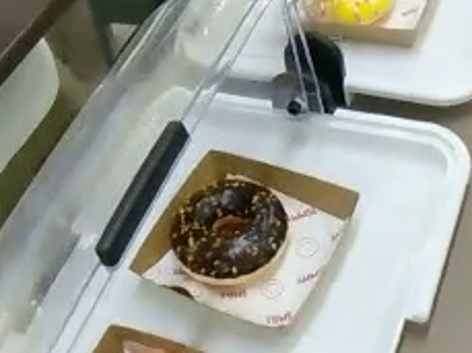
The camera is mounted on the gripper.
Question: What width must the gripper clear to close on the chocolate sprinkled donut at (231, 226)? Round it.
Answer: 9 centimetres.

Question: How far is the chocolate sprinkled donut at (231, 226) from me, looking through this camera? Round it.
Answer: 58 centimetres.

